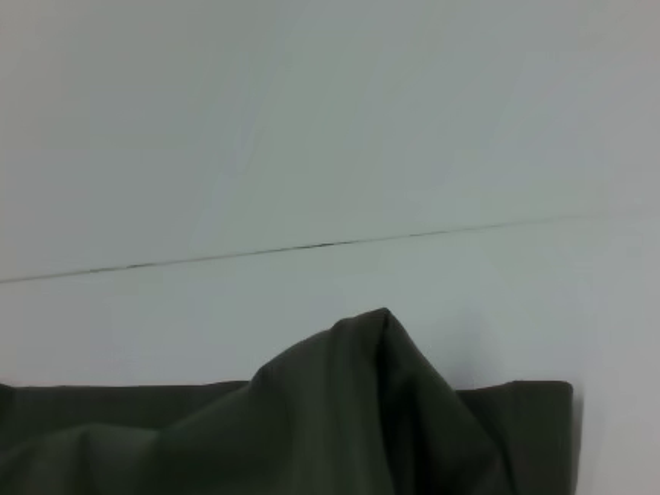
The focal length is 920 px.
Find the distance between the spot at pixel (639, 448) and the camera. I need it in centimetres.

30.6 cm

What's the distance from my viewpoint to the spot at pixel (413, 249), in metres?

0.412 m

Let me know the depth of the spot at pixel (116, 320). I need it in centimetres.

46.1 cm

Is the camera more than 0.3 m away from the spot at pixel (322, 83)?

yes

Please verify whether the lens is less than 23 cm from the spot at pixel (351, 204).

no

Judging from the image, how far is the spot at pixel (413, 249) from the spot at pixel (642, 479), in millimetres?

148 mm

